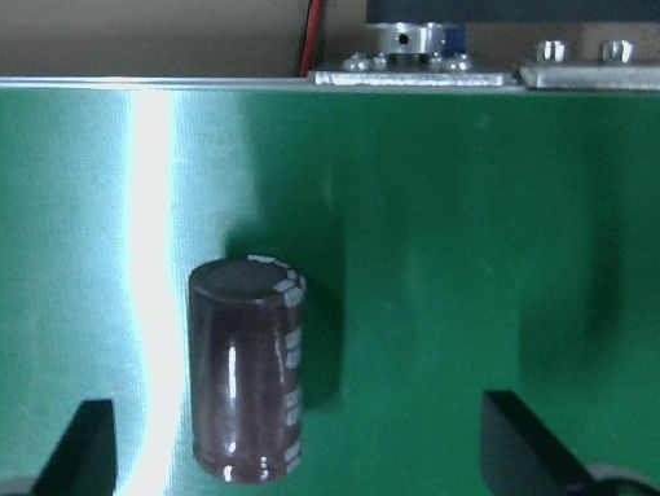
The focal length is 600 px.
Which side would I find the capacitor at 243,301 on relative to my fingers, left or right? To bring the tool in line with the capacitor at 243,301, nudge it left.
